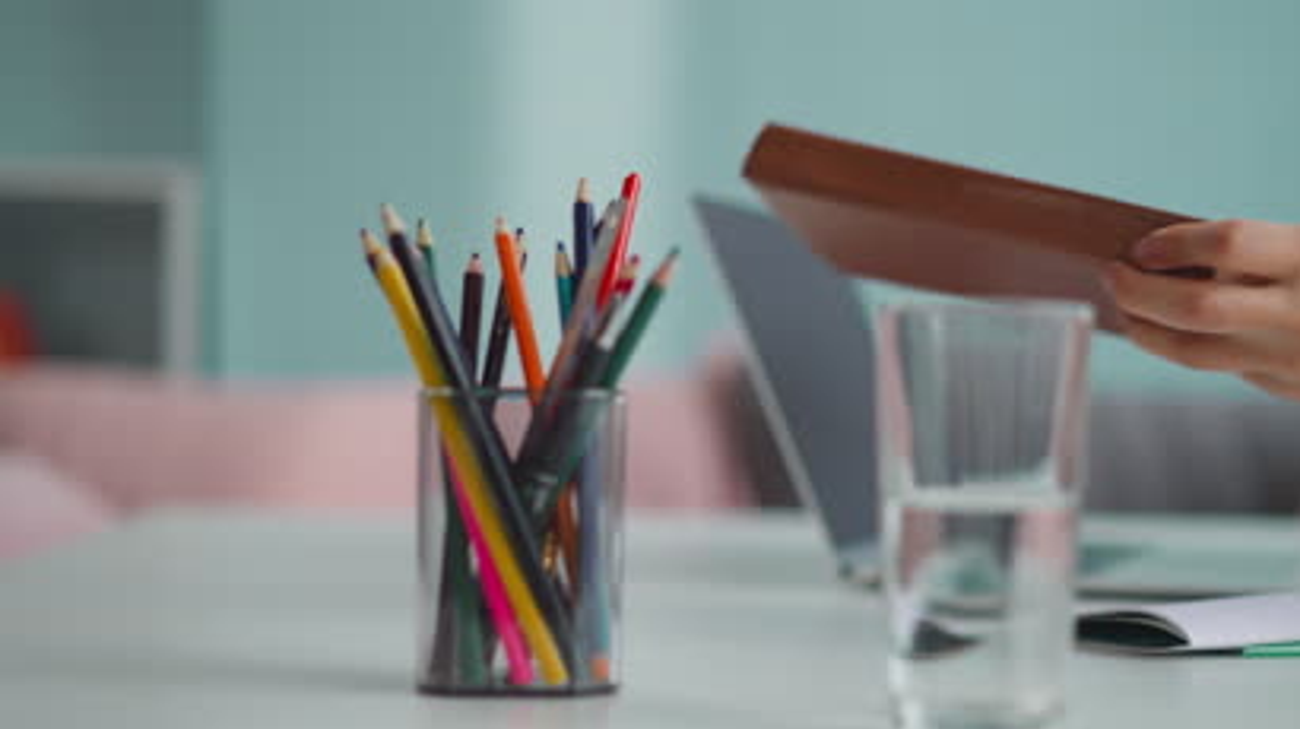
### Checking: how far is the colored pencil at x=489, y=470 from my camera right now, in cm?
89.2 cm

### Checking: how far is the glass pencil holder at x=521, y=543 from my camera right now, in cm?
88.9 cm

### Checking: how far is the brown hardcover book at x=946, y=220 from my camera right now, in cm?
92.4 cm

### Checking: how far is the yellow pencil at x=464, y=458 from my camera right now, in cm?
89.4 cm

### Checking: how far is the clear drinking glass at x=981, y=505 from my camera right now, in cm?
79.7 cm

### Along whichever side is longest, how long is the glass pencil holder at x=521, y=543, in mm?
101 mm

